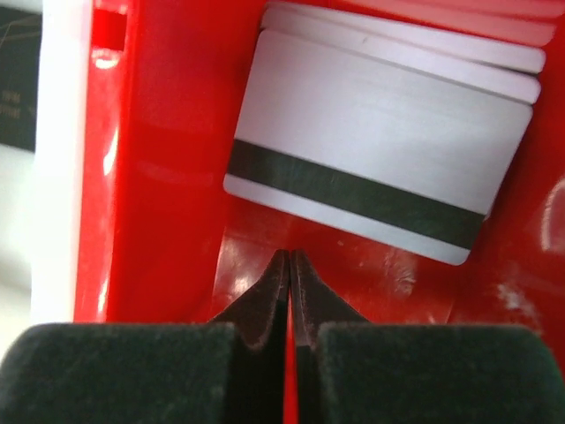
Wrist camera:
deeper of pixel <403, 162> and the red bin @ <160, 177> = Pixel <403, 162>.
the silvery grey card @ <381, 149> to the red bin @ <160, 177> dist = 0.07 meters.
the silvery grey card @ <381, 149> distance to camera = 0.13 meters.
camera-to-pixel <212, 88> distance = 0.11 meters.
